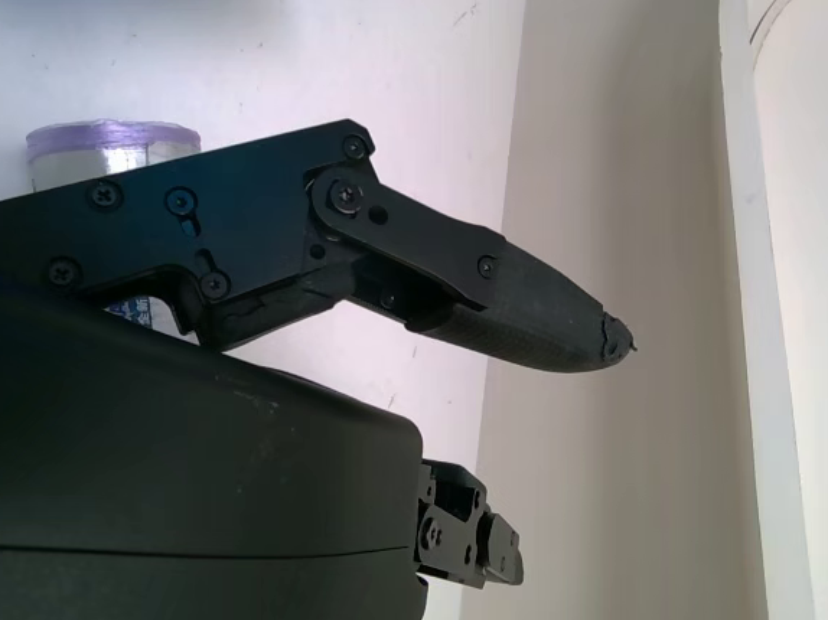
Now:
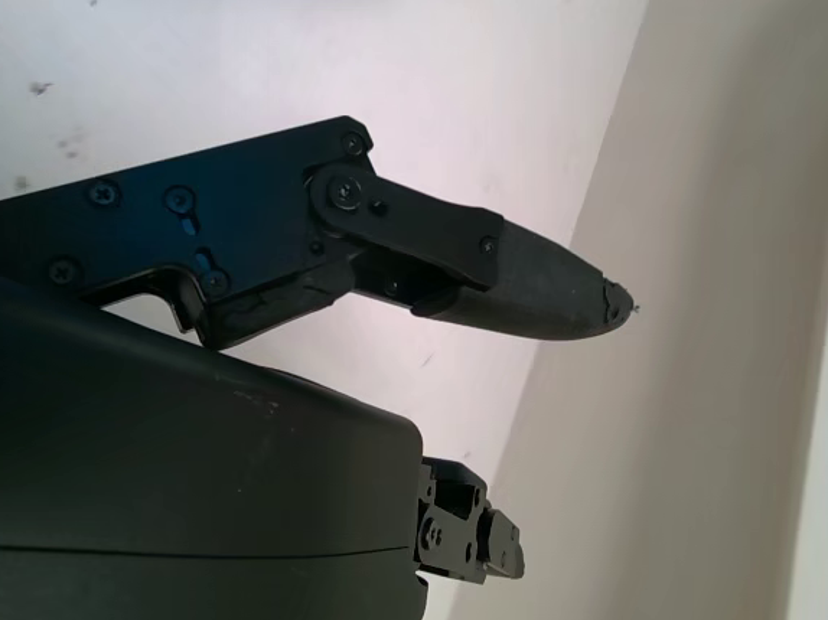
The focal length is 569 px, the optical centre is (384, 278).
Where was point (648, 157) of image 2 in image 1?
[552, 178]
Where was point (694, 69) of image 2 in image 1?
[577, 92]
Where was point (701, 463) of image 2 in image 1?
[660, 461]
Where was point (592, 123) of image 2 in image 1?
[496, 153]
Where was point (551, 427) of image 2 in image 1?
[513, 455]
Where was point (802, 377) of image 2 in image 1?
[730, 361]
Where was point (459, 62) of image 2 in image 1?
[371, 117]
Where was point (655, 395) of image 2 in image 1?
[604, 404]
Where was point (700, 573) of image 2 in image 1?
[680, 570]
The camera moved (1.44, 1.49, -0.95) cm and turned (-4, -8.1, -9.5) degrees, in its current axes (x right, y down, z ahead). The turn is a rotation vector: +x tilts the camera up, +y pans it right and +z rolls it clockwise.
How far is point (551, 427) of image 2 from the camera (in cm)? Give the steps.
In image 1: (513, 455)
Lens distortion: small
Without the rotation = (513, 455) rotated by (4, 8.1, 9.5) degrees = (568, 444)
Parallax in x = 568 - 551 = 17 px
Pixels from centre = 568 - 384 = 184 px
Depth = (focal length * move right - pixels from centre * move ahead) / parallax = (569 * 1.44 - 184 * (-0.95)) / 17 = (819.36 - (-174.8)) / 17 = 994.16 / 17 = 58.5 cm
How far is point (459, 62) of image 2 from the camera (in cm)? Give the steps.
In image 1: (371, 117)
Lens distortion: small
Without the rotation = (371, 117) rotated by (4, 8.1, 9.5) degrees = (483, 78)
Parallax in x = 483 - 459 = 24 px
Pixels from centre = 483 - 384 = 99 px
Depth = (focal length * move right - pixels from centre * move ahead) / parallax = (569 * 1.44 - 99 * (-0.95)) / 24 = (819.36 - (-94.05)) / 24 = 913.41 / 24 = 38.1 cm
